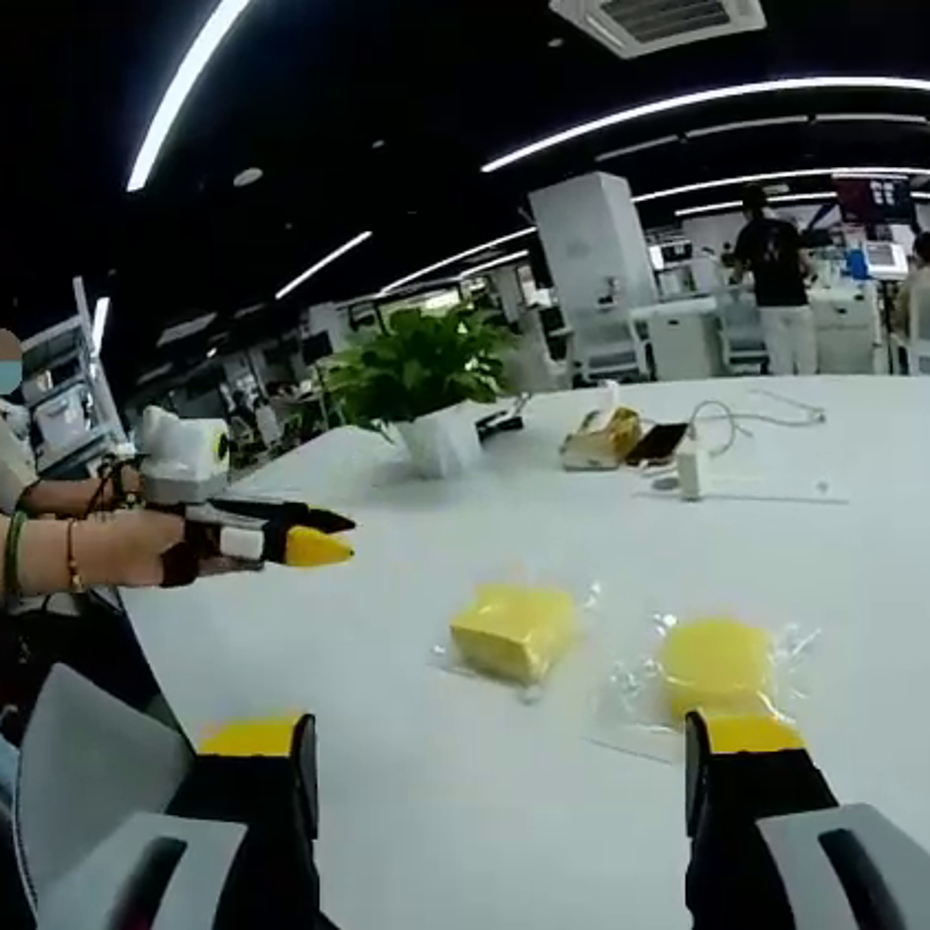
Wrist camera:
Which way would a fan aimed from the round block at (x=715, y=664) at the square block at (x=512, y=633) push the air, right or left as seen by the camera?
left

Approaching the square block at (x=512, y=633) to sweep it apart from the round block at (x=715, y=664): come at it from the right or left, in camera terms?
right

